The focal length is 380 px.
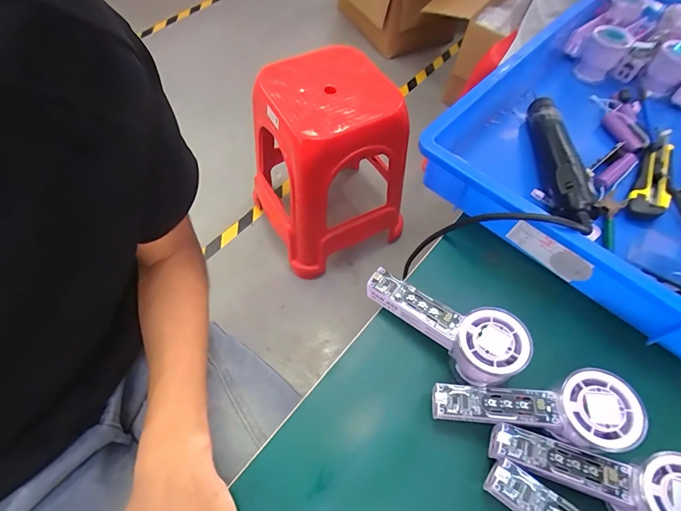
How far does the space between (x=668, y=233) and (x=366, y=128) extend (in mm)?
677

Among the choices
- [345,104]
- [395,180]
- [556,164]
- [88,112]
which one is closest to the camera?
[88,112]

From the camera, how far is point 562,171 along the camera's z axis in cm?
42.9

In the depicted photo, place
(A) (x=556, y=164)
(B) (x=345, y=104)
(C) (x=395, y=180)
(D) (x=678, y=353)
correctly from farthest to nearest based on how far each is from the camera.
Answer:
1. (C) (x=395, y=180)
2. (B) (x=345, y=104)
3. (A) (x=556, y=164)
4. (D) (x=678, y=353)

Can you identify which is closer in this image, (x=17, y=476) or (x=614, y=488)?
(x=614, y=488)

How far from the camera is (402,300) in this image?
349mm

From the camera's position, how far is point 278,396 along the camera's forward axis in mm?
453

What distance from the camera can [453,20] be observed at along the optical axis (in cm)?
170.5

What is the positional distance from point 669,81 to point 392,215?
772 mm

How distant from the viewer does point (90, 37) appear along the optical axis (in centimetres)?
24.1

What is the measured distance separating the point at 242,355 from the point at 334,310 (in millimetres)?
718

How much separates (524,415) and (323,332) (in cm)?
89.5

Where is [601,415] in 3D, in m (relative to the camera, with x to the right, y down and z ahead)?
(0.193, 0.119, 0.278)

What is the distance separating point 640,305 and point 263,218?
1199mm

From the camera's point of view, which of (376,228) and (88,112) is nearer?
(88,112)

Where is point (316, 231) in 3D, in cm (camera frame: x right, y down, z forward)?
(-6.9, -7.1, 109.4)

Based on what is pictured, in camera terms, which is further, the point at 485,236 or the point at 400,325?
the point at 485,236

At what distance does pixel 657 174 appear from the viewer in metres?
0.448

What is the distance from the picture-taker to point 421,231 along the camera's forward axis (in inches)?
52.37

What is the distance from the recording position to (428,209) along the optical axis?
1.292 m

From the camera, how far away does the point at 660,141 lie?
0.485 meters

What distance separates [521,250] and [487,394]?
177 millimetres

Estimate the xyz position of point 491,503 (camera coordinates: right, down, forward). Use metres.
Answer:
(0.124, 0.204, 0.309)
